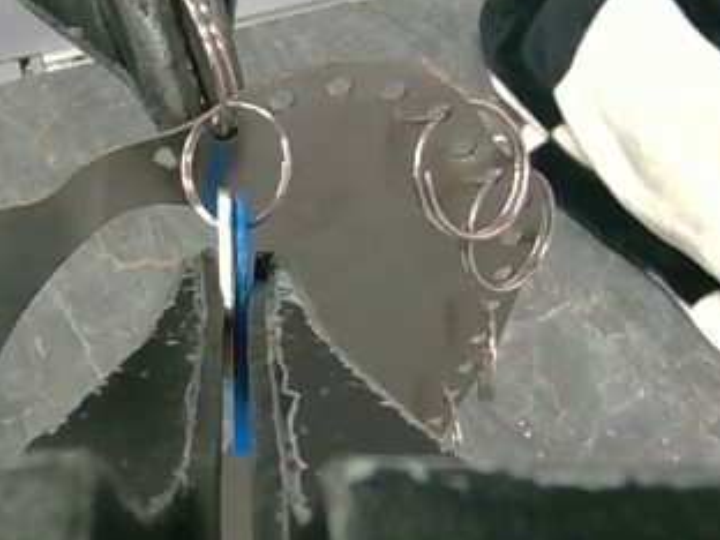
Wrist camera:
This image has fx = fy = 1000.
**Question:** distance from camera to point (513, 192)?
[a] 3.6 cm
[b] 16.3 cm
[c] 7.7 cm
**Answer:** [b] 16.3 cm

**Question:** distance from camera to point (245, 268)?
[a] 26.9 cm
[b] 13.4 cm
**Answer:** [b] 13.4 cm

**Question:** distance from camera to point (531, 407)?
[a] 31.7 cm
[b] 9.4 cm
[c] 17.3 cm
[d] 58.3 cm
**Answer:** [d] 58.3 cm

**Question:** distance from camera to point (72, 275)?
[a] 44.0 cm
[b] 124.8 cm
[c] 88.2 cm
[d] 62.3 cm
**Answer:** [d] 62.3 cm

**Question:** distance from camera to point (137, 234)?
[a] 64.6 cm
[b] 140.2 cm
**Answer:** [a] 64.6 cm

**Question:** distance from camera to point (319, 199)?
[a] 25.7 cm
[b] 15.2 cm
**Answer:** [b] 15.2 cm

